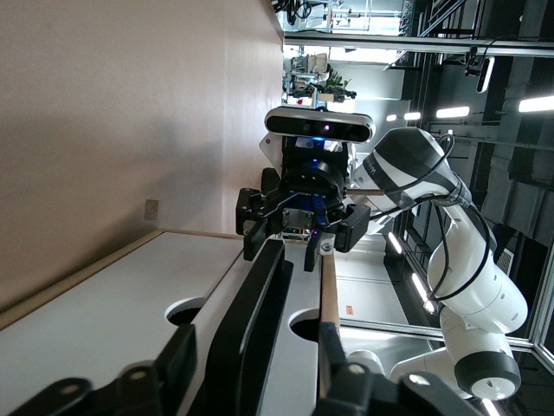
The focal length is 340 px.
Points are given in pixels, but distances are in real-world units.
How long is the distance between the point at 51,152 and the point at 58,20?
94 mm

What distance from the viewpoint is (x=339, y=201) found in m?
0.34

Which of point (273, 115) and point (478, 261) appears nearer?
point (273, 115)

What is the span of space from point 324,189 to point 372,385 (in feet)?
0.79

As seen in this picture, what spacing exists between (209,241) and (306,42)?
3.779ft

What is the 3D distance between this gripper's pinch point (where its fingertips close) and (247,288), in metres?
0.03

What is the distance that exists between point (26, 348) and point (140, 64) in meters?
0.28

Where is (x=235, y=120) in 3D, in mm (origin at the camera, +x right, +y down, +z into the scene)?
(-96, -200, 733)

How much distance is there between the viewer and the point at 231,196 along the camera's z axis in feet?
2.45

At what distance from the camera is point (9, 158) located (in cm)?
20.9

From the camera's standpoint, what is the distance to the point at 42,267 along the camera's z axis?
0.790ft

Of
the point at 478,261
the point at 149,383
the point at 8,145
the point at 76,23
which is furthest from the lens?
the point at 478,261

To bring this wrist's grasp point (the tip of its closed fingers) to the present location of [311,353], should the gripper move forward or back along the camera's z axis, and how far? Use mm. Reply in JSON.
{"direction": "forward", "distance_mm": 25}

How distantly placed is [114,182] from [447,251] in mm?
506

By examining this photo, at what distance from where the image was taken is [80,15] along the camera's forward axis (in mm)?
258

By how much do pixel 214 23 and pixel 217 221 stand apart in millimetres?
345

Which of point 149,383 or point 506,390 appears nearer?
point 149,383

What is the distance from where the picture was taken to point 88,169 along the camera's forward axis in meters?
0.28

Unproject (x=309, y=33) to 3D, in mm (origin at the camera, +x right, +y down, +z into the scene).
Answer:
(113, -677, 1268)

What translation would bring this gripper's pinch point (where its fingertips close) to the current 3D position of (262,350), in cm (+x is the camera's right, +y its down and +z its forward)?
(0.1, 1.4, 2.0)

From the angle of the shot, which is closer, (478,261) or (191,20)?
(191,20)

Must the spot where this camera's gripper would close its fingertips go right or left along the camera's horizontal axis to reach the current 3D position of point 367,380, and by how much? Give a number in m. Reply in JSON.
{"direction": "right", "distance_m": 0.039}

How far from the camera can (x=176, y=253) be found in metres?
0.33

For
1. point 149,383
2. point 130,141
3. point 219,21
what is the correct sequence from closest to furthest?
point 149,383 < point 130,141 < point 219,21

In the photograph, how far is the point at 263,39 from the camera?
95.9cm

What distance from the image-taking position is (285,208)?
342 mm

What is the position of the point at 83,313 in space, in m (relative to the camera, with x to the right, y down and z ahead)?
(-0.129, 0.067, 0.218)
